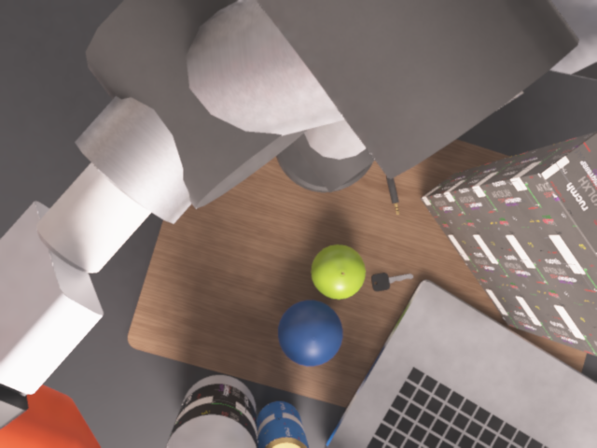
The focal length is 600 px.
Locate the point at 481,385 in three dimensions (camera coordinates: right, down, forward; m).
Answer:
(0.221, 0.195, 0.717)

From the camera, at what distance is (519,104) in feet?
2.43

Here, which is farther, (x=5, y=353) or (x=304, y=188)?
(x=304, y=188)

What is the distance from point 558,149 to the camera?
0.46 m

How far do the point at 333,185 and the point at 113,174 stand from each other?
1.036 ft

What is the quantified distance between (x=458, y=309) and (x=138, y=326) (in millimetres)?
380

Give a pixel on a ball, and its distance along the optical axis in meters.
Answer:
[310, 333], 0.638 meters

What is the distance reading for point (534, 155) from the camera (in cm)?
50.1

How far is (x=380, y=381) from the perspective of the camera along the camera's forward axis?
706 millimetres

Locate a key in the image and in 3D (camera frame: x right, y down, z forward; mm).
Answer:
[386,281], at (106, 69, 717)

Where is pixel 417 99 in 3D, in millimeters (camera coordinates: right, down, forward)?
(42, -44, 210)

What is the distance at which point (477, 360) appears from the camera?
2.351ft

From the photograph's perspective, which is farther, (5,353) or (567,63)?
(567,63)

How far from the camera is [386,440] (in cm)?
70.6

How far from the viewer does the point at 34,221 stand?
1.172 ft

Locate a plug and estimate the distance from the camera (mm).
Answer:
[393, 193], 715 mm

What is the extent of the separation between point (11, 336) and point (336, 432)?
1.608 ft

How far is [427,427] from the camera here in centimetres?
70.9

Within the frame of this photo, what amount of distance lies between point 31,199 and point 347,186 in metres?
0.37
